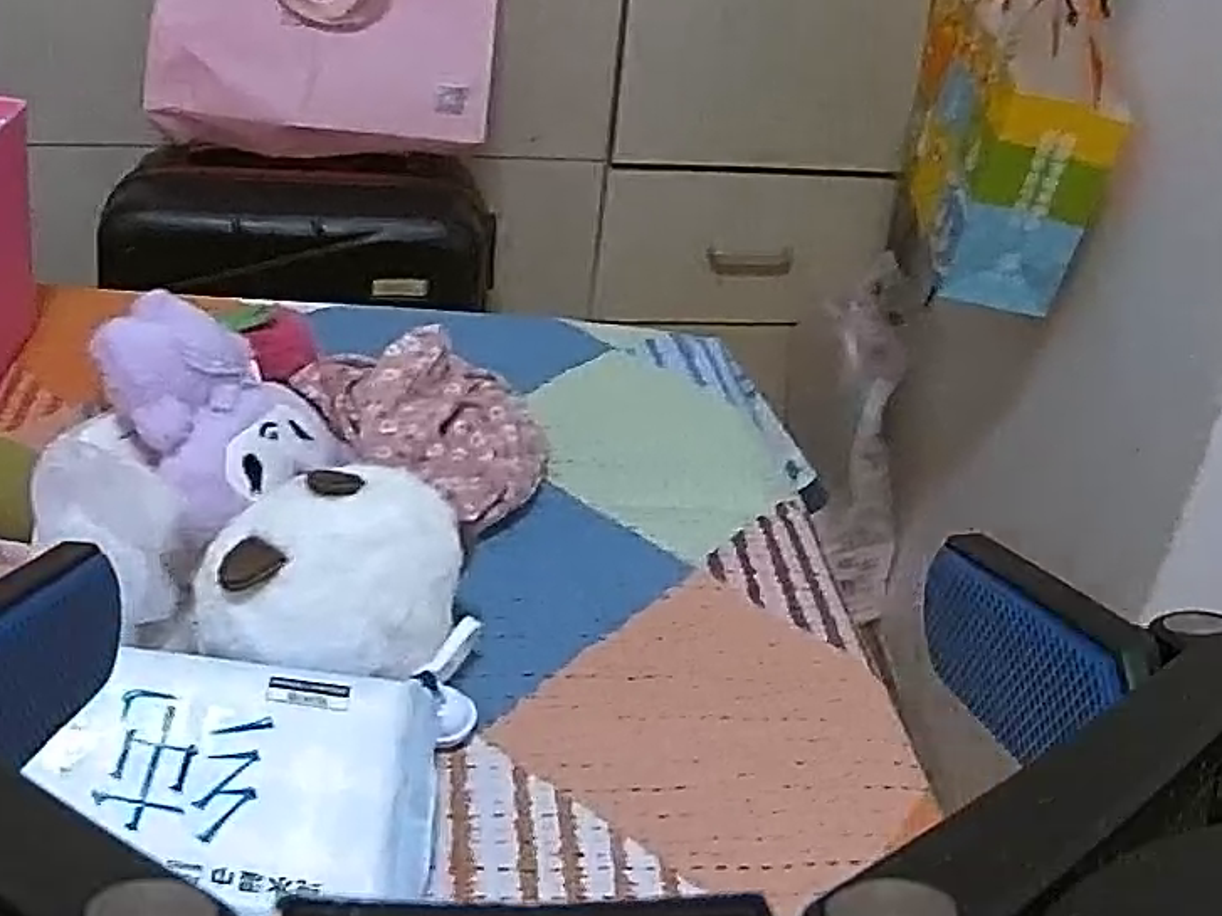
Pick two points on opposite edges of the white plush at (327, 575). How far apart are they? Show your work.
Actual size ≈ 5.8 cm
Endpoints: (315, 669), (342, 467)
Size in pixels = √((342 - 315)² + (669 - 467)²) = 204 px
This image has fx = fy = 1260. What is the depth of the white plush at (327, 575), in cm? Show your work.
Distance = focal length · actual size / size in pixels = 1260 · 5.8 / 204 = 35.8 cm
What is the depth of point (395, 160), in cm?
119.5
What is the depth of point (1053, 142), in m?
0.91
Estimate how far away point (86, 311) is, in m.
0.59
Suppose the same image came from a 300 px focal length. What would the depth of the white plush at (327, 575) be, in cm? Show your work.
Distance = focal length · actual size / size in pixels = 300 · 5.8 / 204 = 8.5 cm
